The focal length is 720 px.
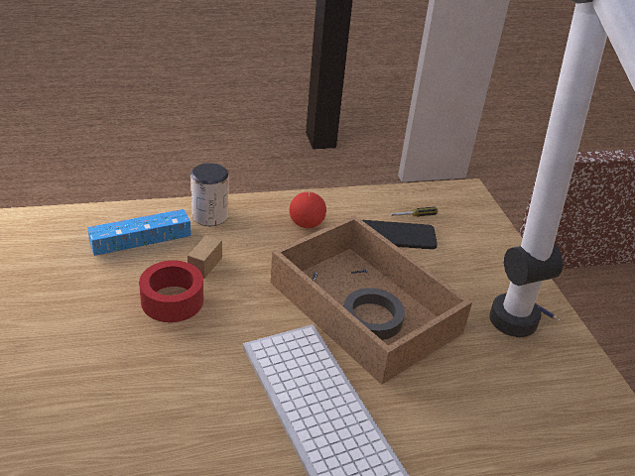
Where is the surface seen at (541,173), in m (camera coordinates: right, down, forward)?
(0.347, -0.101, 1.115)

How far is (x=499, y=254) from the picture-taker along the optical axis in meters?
1.45

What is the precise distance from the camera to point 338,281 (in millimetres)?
1342

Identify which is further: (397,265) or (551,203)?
(397,265)

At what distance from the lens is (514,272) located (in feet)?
3.96

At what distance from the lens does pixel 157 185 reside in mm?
2721

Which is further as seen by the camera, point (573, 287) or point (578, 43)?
point (573, 287)

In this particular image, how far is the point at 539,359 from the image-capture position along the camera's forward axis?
4.029ft

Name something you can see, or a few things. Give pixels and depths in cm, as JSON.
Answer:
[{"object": "screwdriver", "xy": [419, 212], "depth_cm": 152.3}, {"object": "box", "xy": [206, 255], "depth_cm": 130.8}]

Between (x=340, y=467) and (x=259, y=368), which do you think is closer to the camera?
(x=340, y=467)

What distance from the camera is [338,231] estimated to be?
1.37 m

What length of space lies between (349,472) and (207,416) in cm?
23.1

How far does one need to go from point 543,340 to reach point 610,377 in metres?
0.12

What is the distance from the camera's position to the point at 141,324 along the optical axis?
1216 mm

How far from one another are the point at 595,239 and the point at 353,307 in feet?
4.84

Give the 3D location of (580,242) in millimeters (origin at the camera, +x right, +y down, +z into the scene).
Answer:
(896, 15, 2447)

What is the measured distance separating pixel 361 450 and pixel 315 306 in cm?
28.2

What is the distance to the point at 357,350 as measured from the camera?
46.26 inches
